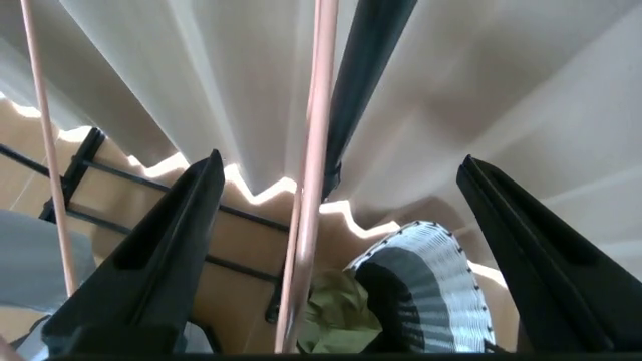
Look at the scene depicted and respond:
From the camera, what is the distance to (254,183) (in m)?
1.00

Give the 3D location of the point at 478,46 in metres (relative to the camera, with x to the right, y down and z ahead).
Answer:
(0.178, -0.149, 0.355)

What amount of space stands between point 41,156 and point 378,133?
1.01 m

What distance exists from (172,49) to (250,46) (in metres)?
0.13

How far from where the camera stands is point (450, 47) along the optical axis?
365 millimetres

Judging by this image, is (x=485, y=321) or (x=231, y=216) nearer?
(x=485, y=321)

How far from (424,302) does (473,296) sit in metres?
0.19

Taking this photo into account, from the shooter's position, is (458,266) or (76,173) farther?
(76,173)

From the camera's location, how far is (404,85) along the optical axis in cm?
44.8

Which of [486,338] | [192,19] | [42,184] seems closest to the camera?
[192,19]

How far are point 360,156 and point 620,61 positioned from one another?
0.43 metres

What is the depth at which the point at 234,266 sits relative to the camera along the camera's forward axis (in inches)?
37.90

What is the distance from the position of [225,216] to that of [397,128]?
65.0 cm

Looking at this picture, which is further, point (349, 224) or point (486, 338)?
point (349, 224)

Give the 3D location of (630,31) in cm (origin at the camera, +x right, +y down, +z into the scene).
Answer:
(30.1, -14.4, 30.6)

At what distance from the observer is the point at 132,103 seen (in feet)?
2.35

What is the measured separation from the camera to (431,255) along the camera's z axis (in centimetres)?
72.7

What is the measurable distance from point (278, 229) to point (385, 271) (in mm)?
346

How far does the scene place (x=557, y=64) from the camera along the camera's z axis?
0.36 meters

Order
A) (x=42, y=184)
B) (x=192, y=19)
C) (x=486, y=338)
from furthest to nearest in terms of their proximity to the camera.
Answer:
(x=42, y=184) → (x=486, y=338) → (x=192, y=19)

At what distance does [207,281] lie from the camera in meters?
0.95

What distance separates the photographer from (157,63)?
0.54 m

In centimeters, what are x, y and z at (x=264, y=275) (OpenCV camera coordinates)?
(-16.1, 28.3, 96.6)
